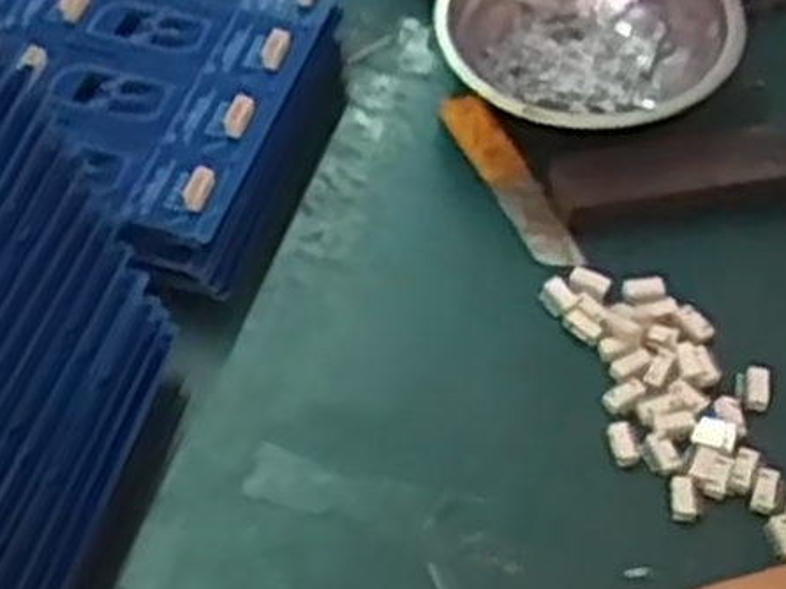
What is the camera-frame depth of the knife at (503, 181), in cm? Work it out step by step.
Opposite edges: (451, 95), (569, 269)
Actual span across the line of sight ≈ 8.9 cm
Span in the image = √((569 - 451)² + (269 - 95)²) = 210 px
Focal length ≈ 1360 px
Depth = focal length × actual span / span in the image = 1360 × 8.9 / 210 = 57.6 cm
